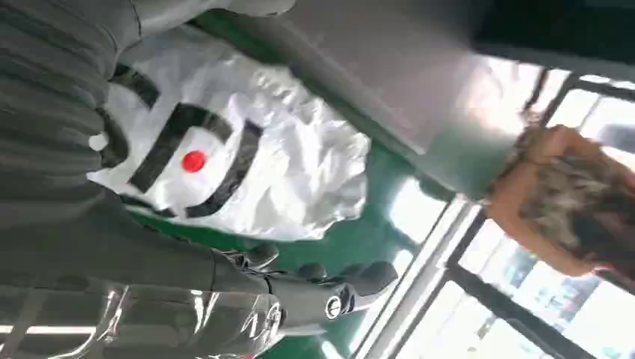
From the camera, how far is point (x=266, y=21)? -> roughly 22.4 centimetres
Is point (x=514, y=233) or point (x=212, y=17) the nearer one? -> point (x=212, y=17)
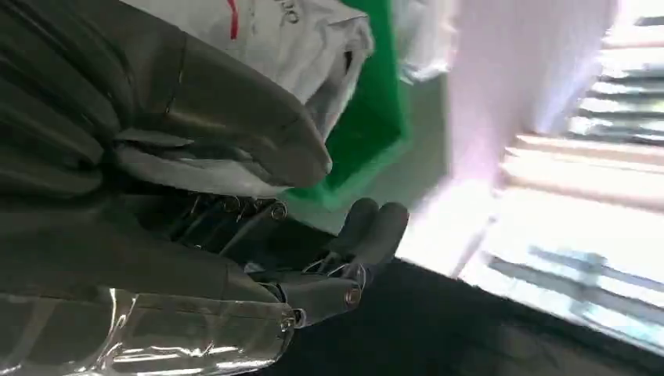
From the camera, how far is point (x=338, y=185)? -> roughly 77.1 centimetres
